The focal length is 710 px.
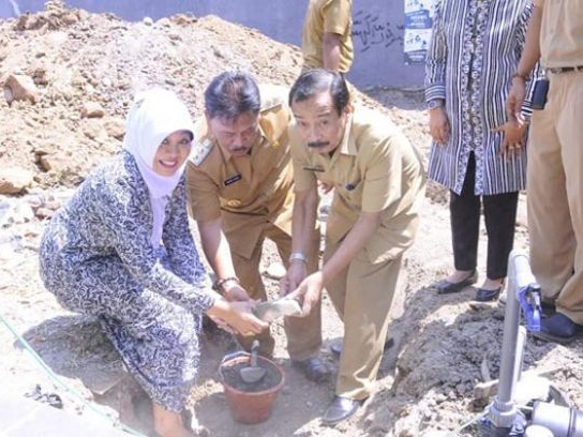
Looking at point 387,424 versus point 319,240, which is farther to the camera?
point 319,240

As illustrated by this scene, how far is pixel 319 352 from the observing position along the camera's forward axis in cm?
408

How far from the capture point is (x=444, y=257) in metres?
4.99

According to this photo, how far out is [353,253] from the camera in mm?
3186

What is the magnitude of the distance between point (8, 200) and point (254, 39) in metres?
4.60

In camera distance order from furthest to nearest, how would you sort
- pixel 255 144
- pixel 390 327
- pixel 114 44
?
pixel 114 44, pixel 390 327, pixel 255 144

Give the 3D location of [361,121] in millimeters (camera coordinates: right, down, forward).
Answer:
(311, -430, 3150)

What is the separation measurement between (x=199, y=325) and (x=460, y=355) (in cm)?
119

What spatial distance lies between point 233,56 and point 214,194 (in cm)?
520

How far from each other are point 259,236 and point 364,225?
85cm

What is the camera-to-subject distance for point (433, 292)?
4.01 meters

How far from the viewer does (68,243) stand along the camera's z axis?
10.2 ft

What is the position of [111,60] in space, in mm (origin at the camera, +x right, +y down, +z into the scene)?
(-1897, -1671, 7579)

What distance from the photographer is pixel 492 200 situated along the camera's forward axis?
3.61m

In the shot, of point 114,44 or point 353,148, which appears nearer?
point 353,148

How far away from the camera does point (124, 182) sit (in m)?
2.84

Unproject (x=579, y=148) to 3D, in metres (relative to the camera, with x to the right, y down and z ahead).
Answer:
(1.14, -0.28, 2.81)

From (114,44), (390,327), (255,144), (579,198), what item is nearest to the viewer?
(579,198)

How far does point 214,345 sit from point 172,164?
144 cm

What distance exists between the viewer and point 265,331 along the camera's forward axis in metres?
3.94

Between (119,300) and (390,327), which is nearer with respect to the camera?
(119,300)

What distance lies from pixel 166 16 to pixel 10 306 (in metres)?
8.75

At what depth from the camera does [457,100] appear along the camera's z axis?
3641 mm
